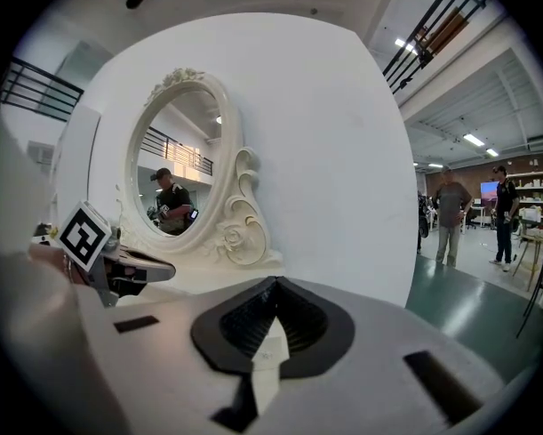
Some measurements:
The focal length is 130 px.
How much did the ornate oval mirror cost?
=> Can't tell from the photo.
How far does the spot at (323, 169) lie from the point of view of this shot? Roughly is fine. Say it as you would aloud.
=> thirty-seven centimetres
Estimate how far from the lens the spot at (393, 264) is. Roughly is fine. Say it as you would aloud.
=> thirty-seven centimetres
So how far away from us is the white wall at (346, 148) in this picture? Roughly is fine. Say it as you would aloud.
=> thirty-six centimetres
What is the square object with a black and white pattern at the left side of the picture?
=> It is a square marker tag with a black and white pattern.
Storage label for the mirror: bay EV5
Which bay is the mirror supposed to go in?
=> Bay EV5.
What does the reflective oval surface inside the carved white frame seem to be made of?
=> Mirrored glass.
